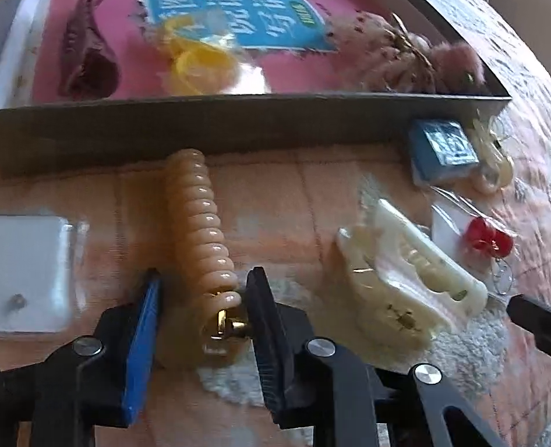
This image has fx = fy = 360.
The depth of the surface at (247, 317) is 10.2 centimetres.
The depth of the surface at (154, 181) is 13.4 centimetres.
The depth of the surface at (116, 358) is 7.2 centimetres.
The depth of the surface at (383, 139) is 18.0 centimetres.
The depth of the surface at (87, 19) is 13.1 centimetres.
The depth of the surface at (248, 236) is 13.7 centimetres.
